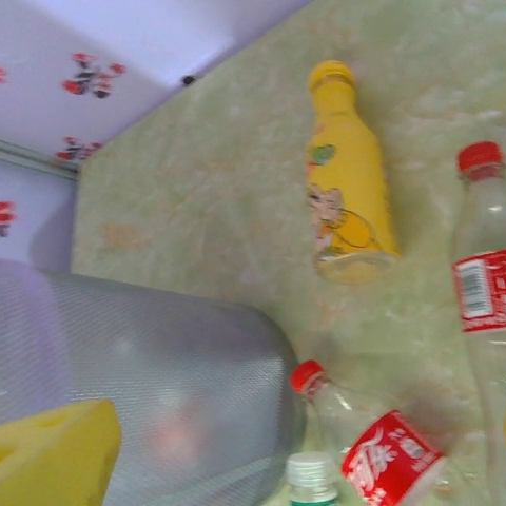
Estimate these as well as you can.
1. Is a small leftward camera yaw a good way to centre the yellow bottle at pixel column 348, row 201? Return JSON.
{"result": "no"}
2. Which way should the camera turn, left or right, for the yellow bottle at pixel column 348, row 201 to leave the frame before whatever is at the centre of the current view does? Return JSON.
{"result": "left"}
